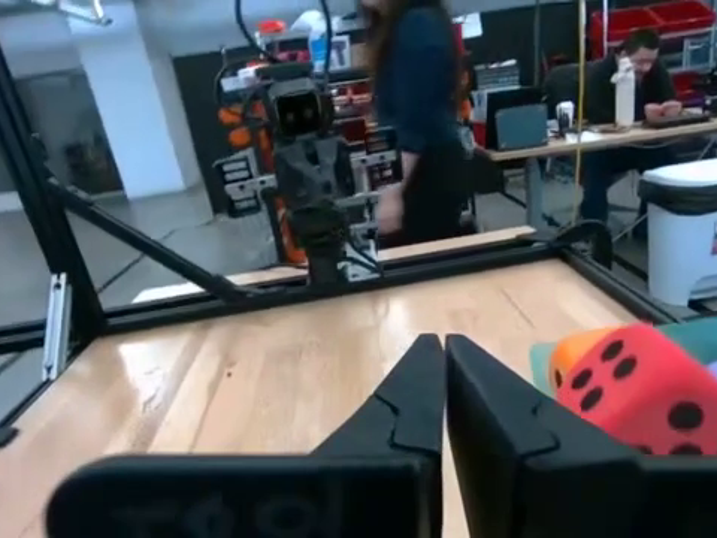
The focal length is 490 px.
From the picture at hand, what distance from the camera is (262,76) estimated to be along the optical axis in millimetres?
534

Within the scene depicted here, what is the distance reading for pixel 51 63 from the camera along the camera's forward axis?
4.471 m

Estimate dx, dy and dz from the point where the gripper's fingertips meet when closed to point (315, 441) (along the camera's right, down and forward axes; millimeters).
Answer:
(-56, 138, 333)

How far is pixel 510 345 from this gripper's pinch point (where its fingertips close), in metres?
0.455

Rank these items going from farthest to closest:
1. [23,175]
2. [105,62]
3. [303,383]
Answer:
[105,62] → [23,175] → [303,383]

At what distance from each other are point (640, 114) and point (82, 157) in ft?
15.260

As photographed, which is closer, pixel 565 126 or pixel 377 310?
pixel 377 310

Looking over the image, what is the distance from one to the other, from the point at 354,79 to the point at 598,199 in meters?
1.427

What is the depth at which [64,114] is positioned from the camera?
15.075 feet

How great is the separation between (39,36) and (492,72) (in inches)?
154.07

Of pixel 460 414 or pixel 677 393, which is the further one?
pixel 677 393

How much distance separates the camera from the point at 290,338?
64.3cm

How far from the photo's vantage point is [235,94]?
2.395 metres

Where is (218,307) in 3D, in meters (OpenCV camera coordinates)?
(-0.208, 0.057, 0.741)

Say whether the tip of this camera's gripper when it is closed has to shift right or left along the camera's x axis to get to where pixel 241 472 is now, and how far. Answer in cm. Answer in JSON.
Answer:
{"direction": "left", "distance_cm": 2.7}

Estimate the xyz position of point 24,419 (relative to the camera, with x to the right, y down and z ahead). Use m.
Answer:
(-0.373, 0.168, 0.564)

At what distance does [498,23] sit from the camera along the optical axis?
12.093ft

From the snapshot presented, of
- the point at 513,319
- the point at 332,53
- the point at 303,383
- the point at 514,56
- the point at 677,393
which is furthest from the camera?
the point at 514,56

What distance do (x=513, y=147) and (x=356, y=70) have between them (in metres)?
0.754

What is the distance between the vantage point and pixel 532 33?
369.5 cm

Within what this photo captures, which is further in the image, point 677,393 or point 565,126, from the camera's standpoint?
point 565,126

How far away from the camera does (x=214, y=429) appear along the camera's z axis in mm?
485

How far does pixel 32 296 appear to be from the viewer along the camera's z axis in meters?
3.169

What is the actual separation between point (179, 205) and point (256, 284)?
163.81 inches

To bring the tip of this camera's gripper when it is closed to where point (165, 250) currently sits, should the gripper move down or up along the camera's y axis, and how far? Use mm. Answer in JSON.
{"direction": "up", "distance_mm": 46}

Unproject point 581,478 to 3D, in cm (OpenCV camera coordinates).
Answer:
(2.0, 1.9, 4.2)

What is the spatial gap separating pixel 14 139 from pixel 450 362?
73.0 centimetres
